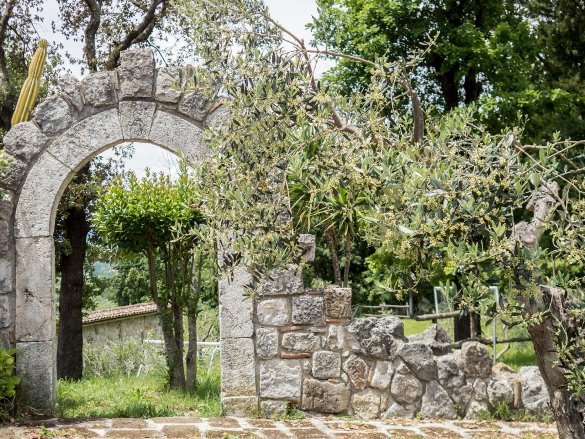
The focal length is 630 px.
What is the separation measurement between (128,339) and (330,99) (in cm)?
767

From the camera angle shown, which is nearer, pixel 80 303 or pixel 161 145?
pixel 161 145

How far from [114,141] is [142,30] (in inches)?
199

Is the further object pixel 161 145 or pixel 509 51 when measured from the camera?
pixel 509 51

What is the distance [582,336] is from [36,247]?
444 cm

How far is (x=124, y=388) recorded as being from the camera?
7.19m

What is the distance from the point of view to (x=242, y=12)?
3505 mm

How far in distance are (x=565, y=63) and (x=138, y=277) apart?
14.2 m

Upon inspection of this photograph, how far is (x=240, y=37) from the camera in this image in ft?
11.4

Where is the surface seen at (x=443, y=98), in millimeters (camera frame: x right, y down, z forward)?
(2631, -2110, 11041)

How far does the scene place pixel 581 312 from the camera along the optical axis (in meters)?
2.80

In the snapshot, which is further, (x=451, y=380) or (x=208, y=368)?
(x=208, y=368)

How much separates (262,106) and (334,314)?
2684 millimetres

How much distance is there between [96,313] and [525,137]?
10.5m

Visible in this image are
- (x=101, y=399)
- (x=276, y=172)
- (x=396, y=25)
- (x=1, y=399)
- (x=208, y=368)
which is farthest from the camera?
(x=396, y=25)

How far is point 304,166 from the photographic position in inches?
117

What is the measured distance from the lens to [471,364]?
5670 mm

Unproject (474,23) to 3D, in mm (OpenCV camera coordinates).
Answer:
(3061, -3300, 10731)

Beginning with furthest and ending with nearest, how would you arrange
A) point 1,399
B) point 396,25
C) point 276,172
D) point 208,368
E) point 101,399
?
point 396,25 → point 208,368 → point 101,399 → point 1,399 → point 276,172

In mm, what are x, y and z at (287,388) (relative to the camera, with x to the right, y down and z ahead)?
(-42, 1464, 5402)

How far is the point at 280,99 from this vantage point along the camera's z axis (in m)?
3.23

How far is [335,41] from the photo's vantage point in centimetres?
1015

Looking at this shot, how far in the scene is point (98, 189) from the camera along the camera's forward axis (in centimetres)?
729
